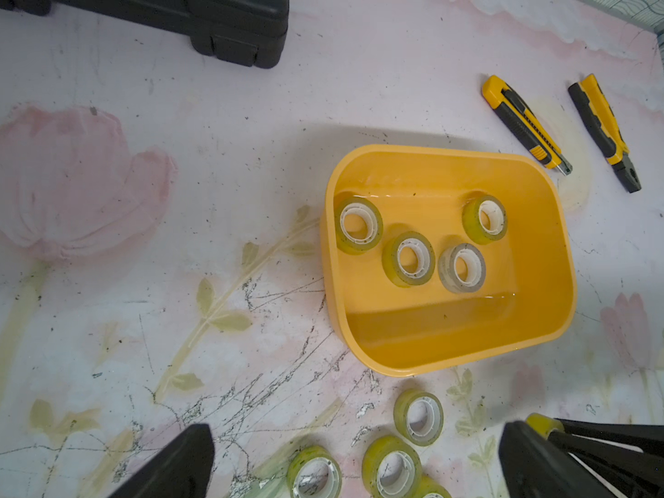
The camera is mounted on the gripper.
What's the along-axis gap between the gripper tips and the black case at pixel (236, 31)?
Answer: The forward distance from the fingertips along the gripper's pointing direction to the black case is 22.3 cm.
How far forward along the tool axis does the yellow utility knife at pixel (506, 103) sit relative to the gripper's fingertips?
Answer: The gripper's remaining advance to be level with the yellow utility knife at pixel (506, 103) is 34.9 cm.
Which direction and how far sideways to align the fingertips with the yellow utility knife at pixel (506, 103)?
Answer: Relative to the jaws, the side-to-side position of the yellow utility knife at pixel (506, 103) is 18.0 cm right.
